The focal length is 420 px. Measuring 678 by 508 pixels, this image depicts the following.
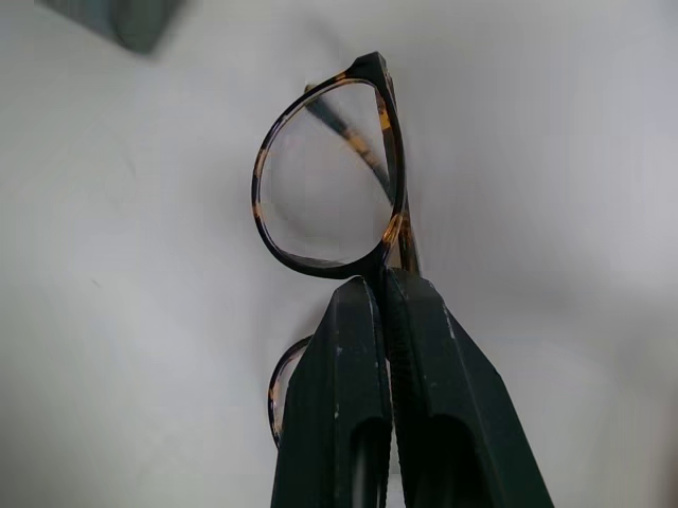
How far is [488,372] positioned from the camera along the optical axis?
0.07 metres

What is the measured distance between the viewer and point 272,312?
0.418 ft

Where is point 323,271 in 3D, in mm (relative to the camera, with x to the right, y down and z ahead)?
(-3, 5, 112)

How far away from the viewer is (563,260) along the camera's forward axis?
0.423 feet

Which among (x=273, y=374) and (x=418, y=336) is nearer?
(x=418, y=336)

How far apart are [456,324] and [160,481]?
0.361 feet

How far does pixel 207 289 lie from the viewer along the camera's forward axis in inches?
5.12

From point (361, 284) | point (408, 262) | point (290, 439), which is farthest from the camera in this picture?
point (408, 262)

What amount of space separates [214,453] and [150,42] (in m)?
0.14

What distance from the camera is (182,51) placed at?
138 millimetres

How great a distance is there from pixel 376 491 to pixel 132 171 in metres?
0.12

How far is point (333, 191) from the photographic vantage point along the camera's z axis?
126 millimetres

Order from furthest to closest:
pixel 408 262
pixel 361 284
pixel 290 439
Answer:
pixel 408 262, pixel 361 284, pixel 290 439

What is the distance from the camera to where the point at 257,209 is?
12.5cm

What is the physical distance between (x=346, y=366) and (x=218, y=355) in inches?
3.07

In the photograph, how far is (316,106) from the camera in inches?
4.98

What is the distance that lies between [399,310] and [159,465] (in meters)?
0.10

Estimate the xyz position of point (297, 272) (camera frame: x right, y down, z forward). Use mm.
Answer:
(-11, 5, 120)

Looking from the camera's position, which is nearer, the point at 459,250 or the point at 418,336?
the point at 418,336

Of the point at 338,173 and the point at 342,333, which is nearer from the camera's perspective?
the point at 342,333

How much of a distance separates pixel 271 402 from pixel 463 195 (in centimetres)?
8.7

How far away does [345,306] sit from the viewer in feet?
0.25

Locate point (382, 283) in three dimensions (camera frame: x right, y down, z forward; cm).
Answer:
(1.0, 0.6, 9.2)
